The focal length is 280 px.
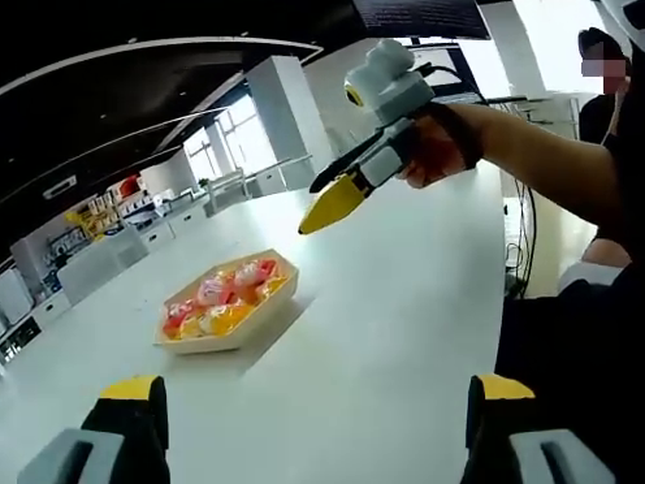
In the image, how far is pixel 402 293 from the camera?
26.3cm

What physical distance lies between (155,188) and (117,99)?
337.9 centimetres

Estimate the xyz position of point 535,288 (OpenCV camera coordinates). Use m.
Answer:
(1.083, 0.231, 1.070)

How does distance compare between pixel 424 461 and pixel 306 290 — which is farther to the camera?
pixel 306 290

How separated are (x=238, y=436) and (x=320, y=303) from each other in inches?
6.65

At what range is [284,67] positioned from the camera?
372.1cm

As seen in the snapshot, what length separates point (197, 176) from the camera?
5.64 meters

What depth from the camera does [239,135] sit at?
507.9cm

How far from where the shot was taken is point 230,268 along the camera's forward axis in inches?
16.52

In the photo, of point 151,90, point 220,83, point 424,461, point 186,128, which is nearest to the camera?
point 424,461

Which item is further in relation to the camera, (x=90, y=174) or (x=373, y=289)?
(x=90, y=174)

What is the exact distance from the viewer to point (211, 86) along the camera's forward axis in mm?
4000

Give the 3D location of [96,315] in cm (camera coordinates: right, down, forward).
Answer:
(-59.4, 19.3, 52.1)

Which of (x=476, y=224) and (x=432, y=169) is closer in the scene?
(x=432, y=169)

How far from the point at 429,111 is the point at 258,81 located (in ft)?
14.99

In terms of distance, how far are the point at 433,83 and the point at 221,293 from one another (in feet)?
3.05

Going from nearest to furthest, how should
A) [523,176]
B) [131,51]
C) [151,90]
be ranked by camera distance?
1. [523,176]
2. [131,51]
3. [151,90]

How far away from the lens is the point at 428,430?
0.13m

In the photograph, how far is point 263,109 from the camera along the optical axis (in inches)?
159.72

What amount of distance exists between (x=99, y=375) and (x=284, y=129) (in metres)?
4.25

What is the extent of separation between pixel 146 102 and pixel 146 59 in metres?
1.27

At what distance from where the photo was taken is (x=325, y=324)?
260 mm

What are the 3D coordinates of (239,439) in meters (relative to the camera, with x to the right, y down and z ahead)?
(-0.060, 0.145, 0.157)
